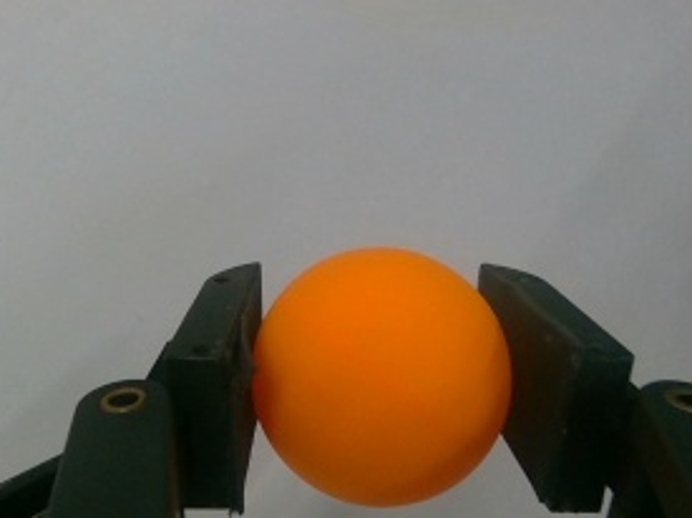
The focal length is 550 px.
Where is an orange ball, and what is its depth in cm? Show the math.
Position in the image: (383, 383)
Endpoints: (255, 377), (509, 377)
Span in the image = 509 − 255 = 254 px
Physical span ≈ 4.1 cm
Distance = focal length × physical span ÷ span in the image = 550 × 4.1 ÷ 254 = 8.9 cm
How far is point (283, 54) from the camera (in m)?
0.25
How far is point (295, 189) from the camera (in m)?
0.21
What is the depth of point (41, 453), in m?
0.15
